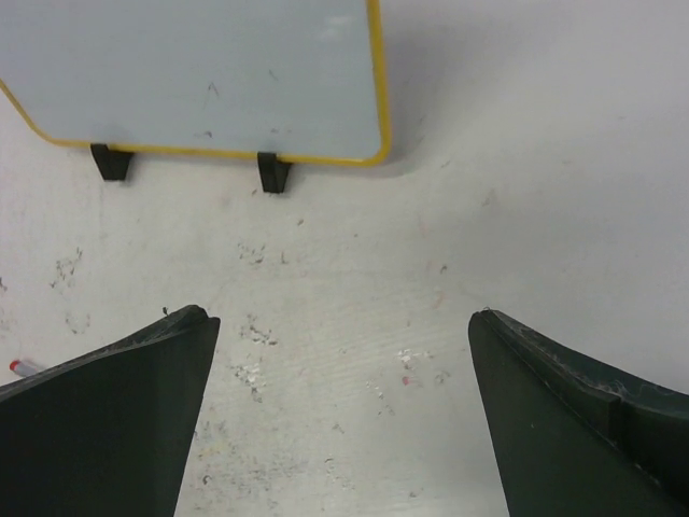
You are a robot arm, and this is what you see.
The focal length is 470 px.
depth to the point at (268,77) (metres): 0.278
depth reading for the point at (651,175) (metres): 0.282
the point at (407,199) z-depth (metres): 0.319
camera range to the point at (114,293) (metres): 0.361
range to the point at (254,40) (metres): 0.263
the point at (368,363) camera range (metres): 0.300
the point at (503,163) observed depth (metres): 0.308
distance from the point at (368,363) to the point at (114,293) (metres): 0.206
